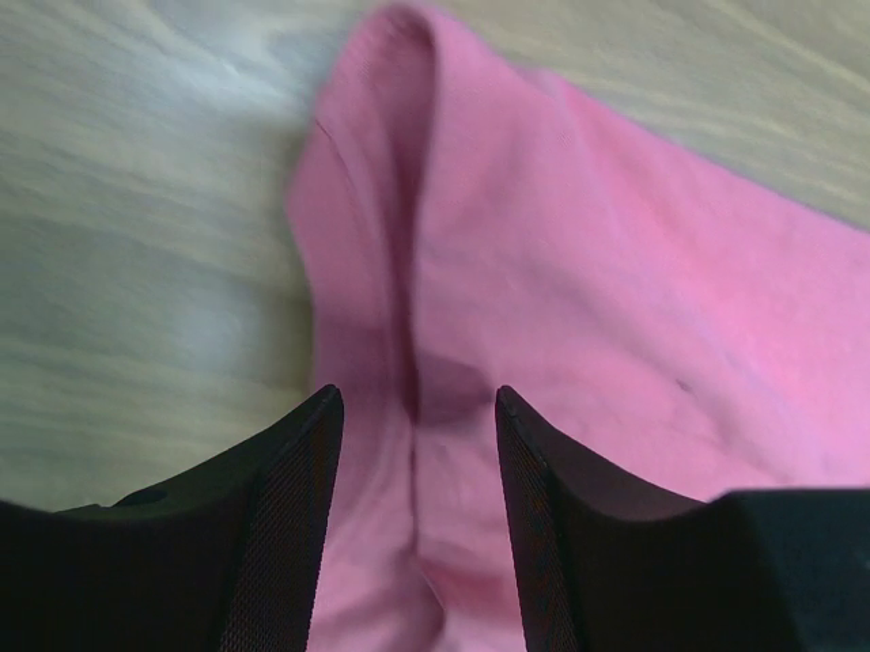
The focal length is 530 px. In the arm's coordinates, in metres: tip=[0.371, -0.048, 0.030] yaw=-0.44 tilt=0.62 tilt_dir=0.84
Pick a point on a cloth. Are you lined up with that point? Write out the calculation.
Cloth: at (499, 234)
Spot straight below the gripper: (409, 383)
Error right in the image ≈ 0.026 m
Error up in the image ≈ 0.044 m
Image right, in the arm's axes = (cos(yaw), sin(yaw)) = (cos(-0.44), sin(-0.44)) = (0.905, -0.426)
Image up, in the arm's axes = (-sin(yaw), cos(yaw)) = (0.426, 0.905)
Move = error right × image right + error up × image up = 0.026 × (0.905, -0.426) + 0.044 × (0.426, 0.905) = (0.042, 0.029) m
New position = tip + move = (0.371, -0.048) + (0.042, 0.029) = (0.413, -0.019) m
Distance to move = √(0.042² + 0.029²) = 0.051 m
Lined up (within 0.02 m)? 0.051 ≥ 0.02, so no
